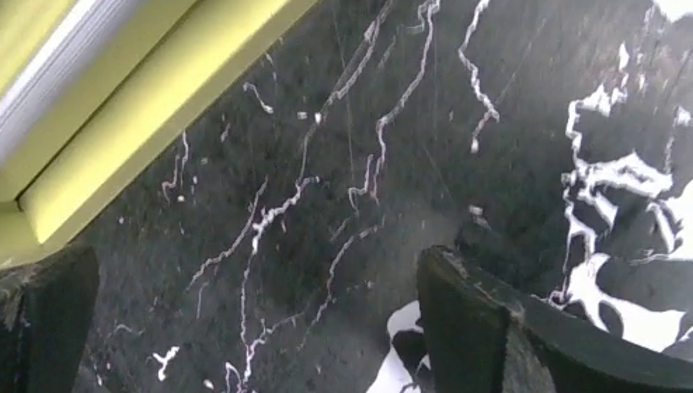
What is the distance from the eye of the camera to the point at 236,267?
20.3cm

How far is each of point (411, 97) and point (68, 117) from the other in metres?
0.109

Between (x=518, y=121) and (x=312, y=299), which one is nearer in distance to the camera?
(x=518, y=121)

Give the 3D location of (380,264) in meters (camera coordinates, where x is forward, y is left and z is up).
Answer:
(0.184, -0.010, -0.020)

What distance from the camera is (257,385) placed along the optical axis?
0.204 m

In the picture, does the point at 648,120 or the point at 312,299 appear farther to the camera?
the point at 312,299

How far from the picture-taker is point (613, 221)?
6.27 inches

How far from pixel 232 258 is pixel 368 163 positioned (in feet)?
0.192

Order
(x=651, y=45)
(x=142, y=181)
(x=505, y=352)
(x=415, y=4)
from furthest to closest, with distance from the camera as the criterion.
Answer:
(x=142, y=181), (x=415, y=4), (x=651, y=45), (x=505, y=352)

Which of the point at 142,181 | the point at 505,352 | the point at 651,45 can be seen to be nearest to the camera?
the point at 505,352

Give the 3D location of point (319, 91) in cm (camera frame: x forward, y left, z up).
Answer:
(18.7, 0.9, 3.2)

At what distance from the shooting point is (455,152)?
0.173 meters

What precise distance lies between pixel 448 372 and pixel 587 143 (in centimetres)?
7.1

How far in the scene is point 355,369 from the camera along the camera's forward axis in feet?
0.623

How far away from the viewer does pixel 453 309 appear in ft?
0.407

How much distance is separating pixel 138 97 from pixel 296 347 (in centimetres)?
9.6

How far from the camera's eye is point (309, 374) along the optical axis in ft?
0.644

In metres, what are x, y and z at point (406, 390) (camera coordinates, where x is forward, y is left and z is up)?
(0.184, -0.017, -0.058)

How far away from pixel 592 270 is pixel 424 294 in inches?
1.79

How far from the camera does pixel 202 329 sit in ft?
0.693

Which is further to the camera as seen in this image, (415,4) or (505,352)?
(415,4)

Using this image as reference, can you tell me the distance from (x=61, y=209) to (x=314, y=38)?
0.360 feet

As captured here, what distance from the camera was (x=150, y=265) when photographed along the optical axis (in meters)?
0.218
